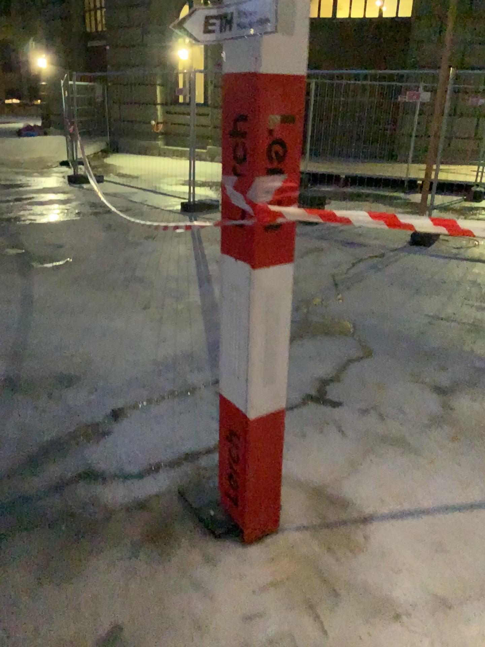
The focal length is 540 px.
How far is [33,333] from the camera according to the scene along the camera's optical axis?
3.60m

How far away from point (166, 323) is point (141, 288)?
907 millimetres

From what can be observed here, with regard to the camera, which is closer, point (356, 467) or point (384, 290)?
point (356, 467)

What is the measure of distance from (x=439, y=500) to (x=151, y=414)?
1392 millimetres

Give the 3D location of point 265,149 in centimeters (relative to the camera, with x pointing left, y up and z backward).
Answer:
(-6, 44, -140)

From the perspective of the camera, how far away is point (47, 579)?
1.74m

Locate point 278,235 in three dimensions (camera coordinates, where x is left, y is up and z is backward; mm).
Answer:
(-102, 228, -1508)

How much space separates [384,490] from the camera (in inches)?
88.4

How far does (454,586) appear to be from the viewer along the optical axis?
70.9 inches

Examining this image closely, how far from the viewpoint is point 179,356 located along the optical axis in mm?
3385

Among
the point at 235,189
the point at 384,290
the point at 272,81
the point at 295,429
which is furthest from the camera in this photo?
the point at 384,290

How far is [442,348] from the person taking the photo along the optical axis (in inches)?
146

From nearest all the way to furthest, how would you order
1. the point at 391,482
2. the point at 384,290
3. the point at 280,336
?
the point at 280,336, the point at 391,482, the point at 384,290

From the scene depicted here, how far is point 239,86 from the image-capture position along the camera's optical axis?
1.37 m

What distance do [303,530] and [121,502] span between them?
2.31ft

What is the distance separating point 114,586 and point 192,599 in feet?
0.84

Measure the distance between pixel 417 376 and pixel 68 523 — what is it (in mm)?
2186

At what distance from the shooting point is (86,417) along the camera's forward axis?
265 cm

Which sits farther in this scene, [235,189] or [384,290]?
[384,290]

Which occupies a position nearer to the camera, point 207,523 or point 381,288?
point 207,523

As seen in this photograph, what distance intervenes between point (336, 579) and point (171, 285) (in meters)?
3.38

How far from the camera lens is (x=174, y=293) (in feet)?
15.1

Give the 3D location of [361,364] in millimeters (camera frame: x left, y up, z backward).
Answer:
(-759, -301, -3404)
